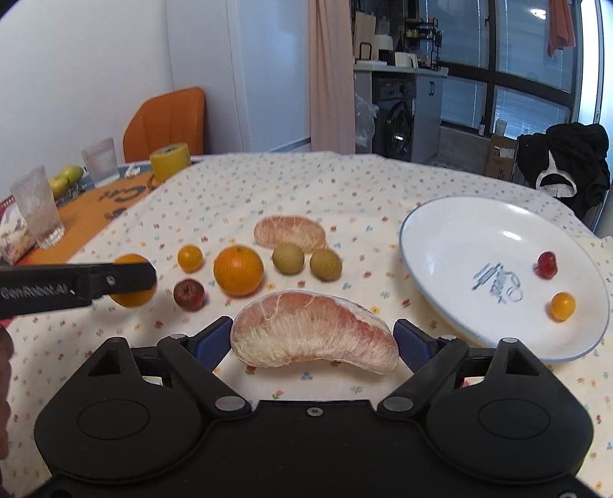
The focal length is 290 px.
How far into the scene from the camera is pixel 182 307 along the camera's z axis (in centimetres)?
20.9

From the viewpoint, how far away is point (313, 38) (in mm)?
916

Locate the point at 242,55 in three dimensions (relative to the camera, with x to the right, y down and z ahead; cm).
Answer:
(-24.3, -66.1, 76.6)

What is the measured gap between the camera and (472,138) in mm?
2176

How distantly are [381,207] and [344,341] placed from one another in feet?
0.751

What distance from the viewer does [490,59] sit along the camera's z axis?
171.4cm

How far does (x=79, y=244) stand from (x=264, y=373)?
0.361m

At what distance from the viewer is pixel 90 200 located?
17.92 inches

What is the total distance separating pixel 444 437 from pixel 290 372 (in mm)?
140

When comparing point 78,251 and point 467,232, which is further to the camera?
point 78,251

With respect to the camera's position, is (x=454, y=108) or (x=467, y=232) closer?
(x=467, y=232)

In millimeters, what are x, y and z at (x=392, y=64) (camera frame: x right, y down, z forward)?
(509, -1249, 1550)

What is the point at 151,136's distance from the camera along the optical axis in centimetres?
101.4

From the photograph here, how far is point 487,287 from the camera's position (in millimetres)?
213

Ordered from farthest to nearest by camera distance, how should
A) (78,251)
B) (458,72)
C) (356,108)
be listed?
(458,72) > (356,108) > (78,251)

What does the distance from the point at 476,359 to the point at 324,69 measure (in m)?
1.231

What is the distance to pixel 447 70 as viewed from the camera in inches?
79.57
